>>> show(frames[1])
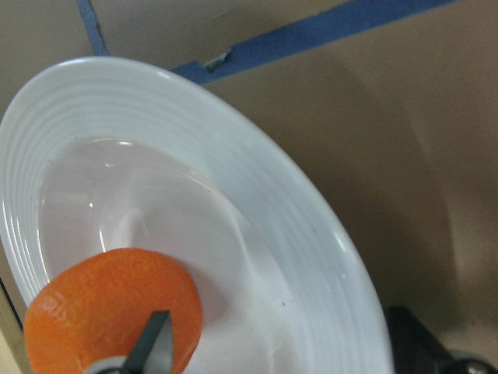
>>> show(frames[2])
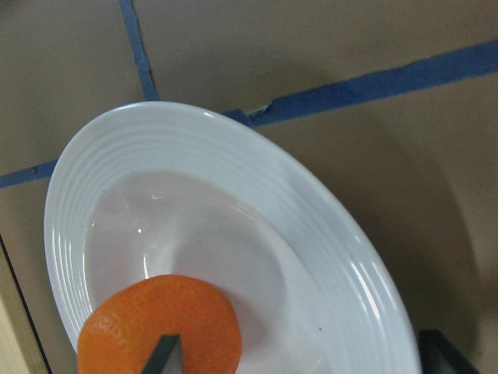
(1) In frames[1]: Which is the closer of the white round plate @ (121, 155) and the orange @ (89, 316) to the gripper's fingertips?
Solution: orange
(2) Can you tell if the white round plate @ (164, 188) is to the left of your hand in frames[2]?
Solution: yes
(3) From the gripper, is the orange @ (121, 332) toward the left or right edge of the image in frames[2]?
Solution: left
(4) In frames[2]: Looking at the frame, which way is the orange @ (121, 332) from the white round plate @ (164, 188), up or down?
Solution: down
